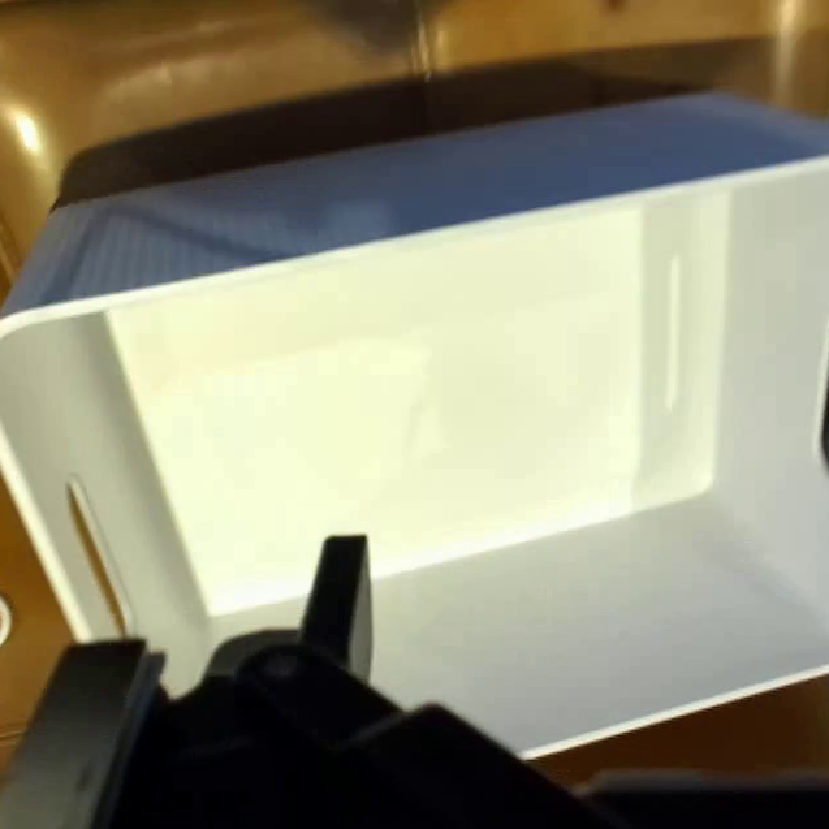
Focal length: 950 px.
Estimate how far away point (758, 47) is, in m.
0.490
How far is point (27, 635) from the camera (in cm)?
57.0
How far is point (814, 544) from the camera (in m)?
0.511
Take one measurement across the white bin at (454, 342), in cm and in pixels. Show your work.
Actual size ≈ 31.0 cm
Edge pixels: (442, 137), (544, 751)
Apparent size = √((544 − 442)² + (751 − 137)²) = 622 px
